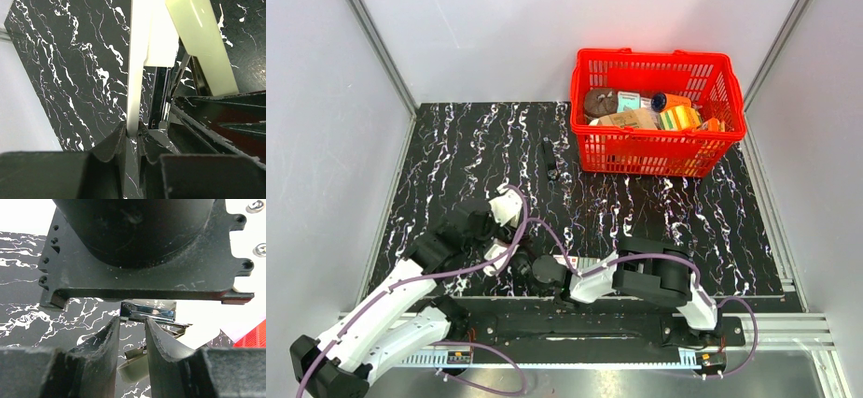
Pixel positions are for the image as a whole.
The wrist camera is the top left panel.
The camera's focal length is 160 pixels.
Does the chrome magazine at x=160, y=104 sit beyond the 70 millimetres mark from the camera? Yes.
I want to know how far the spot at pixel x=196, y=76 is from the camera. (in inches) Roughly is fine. Maybe 4 inches.
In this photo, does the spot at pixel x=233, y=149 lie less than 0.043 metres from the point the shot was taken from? No.
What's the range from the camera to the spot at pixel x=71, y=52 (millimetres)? About 393 millimetres.
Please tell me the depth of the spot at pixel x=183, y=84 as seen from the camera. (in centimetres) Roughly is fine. 27 centimetres or so.
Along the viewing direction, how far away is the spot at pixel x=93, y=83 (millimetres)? 365 millimetres or so.
